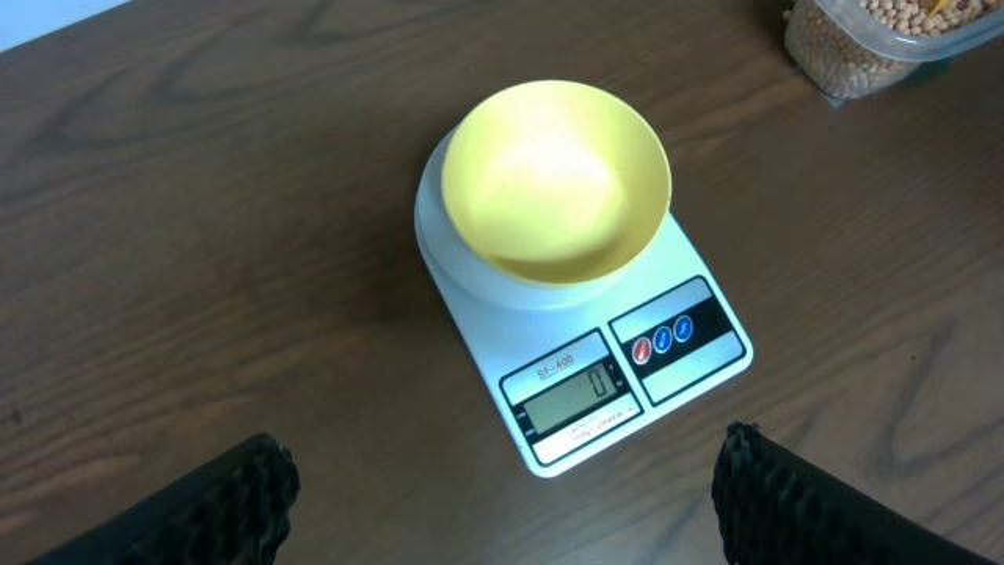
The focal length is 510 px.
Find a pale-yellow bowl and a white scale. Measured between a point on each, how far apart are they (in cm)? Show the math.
Pale-yellow bowl: pixel (556, 167), depth ≈ 31.3 cm
White scale: pixel (598, 353), depth ≈ 29.7 cm
Difference in the image plane ≈ 11.5 cm
Depth difference = 31.3 − 29.7 = 1.6 cm
Distance = √(difference in the image plane² + depth difference²) = √(11.5² + 1.6²) = 11.6 cm
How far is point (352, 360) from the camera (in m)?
0.32
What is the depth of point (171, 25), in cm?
40.4
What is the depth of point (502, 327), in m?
0.30
